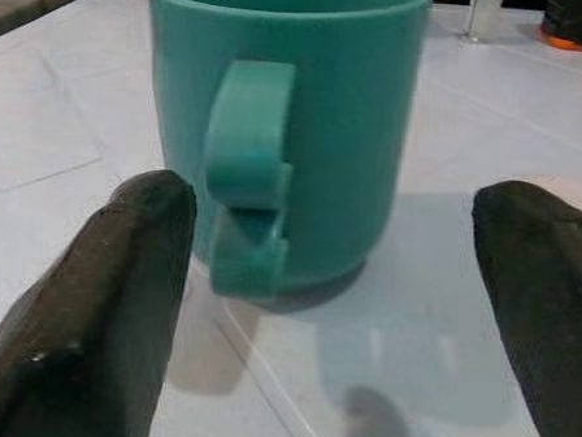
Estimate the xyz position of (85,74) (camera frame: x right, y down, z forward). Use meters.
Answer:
(-0.137, -0.096, 0.342)

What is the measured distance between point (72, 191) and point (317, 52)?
5.98 inches

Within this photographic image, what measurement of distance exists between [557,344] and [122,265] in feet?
0.193

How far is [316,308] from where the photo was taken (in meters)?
0.176

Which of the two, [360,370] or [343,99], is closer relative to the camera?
[343,99]

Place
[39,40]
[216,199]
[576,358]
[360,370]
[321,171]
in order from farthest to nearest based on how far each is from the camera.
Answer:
[39,40], [360,370], [321,171], [216,199], [576,358]

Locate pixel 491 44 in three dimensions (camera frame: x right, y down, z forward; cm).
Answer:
(16.9, -14.6, 43.2)

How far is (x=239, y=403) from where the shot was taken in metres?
0.147

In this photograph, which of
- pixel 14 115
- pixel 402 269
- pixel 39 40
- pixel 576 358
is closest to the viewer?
pixel 576 358

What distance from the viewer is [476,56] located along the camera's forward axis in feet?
1.333

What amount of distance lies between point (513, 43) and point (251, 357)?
393mm

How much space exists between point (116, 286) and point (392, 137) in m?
0.104

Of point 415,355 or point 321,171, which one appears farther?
point 415,355

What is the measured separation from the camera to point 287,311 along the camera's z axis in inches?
6.87

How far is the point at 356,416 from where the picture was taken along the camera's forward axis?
0.476 feet

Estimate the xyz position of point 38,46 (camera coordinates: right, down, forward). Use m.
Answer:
(-0.192, -0.131, 0.389)

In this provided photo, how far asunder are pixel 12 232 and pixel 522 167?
0.770 ft

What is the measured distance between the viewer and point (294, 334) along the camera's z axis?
0.167 m

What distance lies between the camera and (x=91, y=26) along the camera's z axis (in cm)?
43.5

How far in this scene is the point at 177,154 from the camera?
147 millimetres

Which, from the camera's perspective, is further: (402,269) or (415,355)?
(402,269)

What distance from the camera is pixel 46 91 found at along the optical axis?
0.317m

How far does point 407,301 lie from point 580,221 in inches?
4.29
